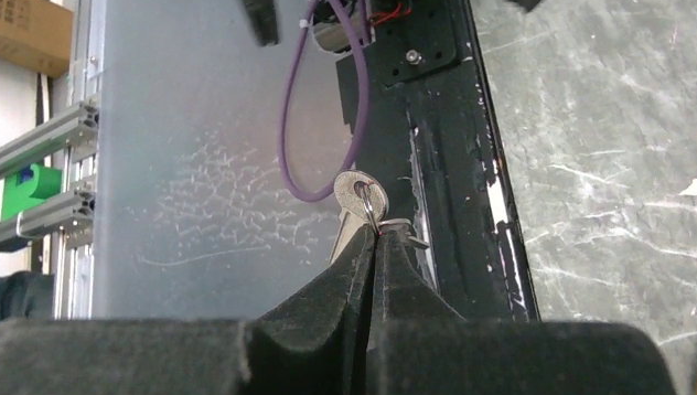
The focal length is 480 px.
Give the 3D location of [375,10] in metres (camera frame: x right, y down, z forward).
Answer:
(0.024, -0.166, 0.419)

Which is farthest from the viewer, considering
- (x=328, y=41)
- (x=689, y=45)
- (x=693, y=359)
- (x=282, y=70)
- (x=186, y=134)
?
(x=186, y=134)

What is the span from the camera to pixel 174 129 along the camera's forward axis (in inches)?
22.26

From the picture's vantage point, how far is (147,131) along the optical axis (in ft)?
1.949

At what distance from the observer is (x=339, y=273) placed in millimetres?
104

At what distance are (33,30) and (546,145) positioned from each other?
2704 millimetres

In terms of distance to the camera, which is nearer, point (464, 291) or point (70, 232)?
point (464, 291)

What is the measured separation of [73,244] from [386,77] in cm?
47.3

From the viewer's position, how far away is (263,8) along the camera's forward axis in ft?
0.260

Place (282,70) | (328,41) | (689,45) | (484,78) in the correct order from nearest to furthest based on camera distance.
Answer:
(689,45), (484,78), (328,41), (282,70)

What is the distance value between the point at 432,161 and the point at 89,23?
0.608 meters

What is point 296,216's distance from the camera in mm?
441

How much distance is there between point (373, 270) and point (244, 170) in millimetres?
399

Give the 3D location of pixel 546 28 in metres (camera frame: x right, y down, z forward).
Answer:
(0.149, -0.127, 0.342)

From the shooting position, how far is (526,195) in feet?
1.085

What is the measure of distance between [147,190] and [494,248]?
1.353 ft

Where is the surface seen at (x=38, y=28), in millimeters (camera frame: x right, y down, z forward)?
(-1469, -808, 2380)

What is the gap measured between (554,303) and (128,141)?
525 millimetres

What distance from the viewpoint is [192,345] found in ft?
0.111

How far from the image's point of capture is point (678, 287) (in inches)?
10.63

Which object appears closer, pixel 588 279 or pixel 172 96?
pixel 588 279

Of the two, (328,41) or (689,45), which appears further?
(328,41)

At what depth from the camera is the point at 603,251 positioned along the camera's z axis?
297mm
